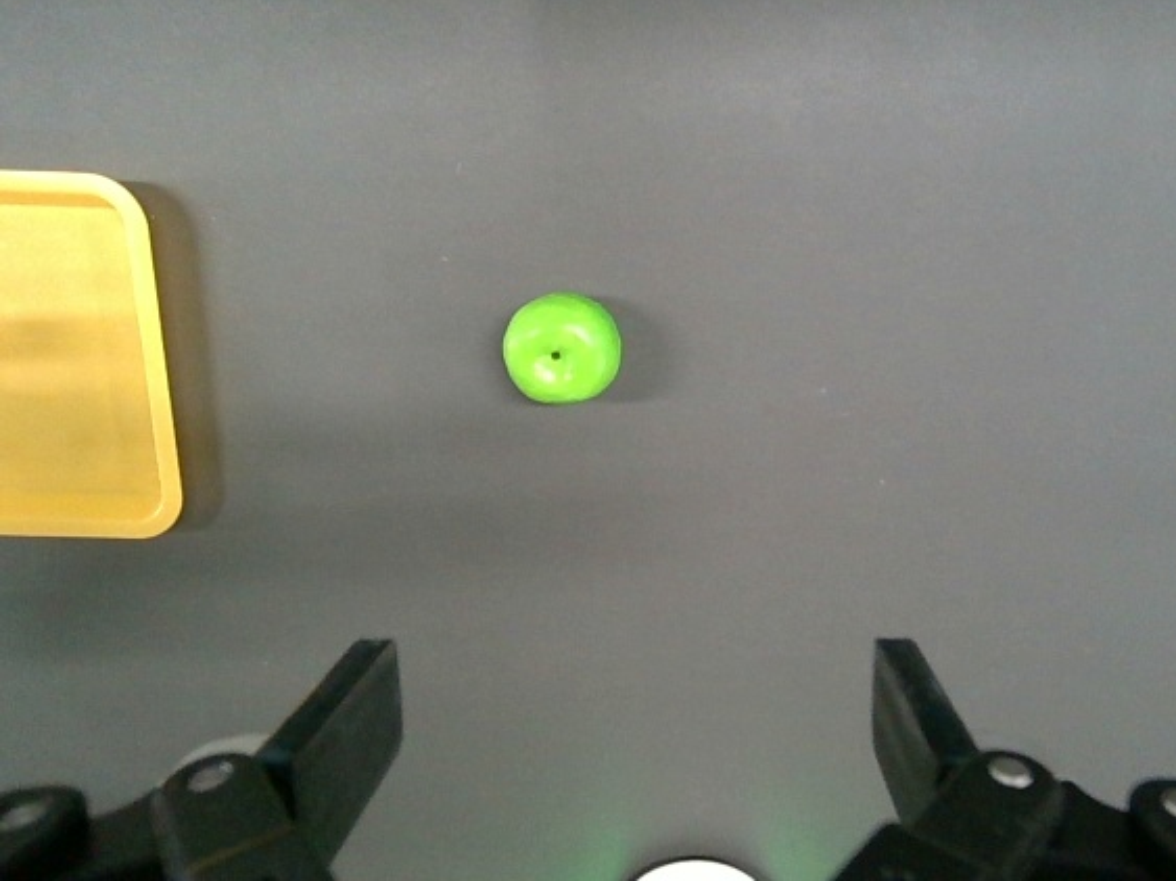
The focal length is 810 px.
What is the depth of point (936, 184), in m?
0.566
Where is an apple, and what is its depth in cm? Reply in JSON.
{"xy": [565, 343], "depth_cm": 52.6}
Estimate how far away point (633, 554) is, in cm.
63.7
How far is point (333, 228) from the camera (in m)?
0.572
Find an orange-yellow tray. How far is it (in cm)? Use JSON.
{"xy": [90, 468], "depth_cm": 61.6}
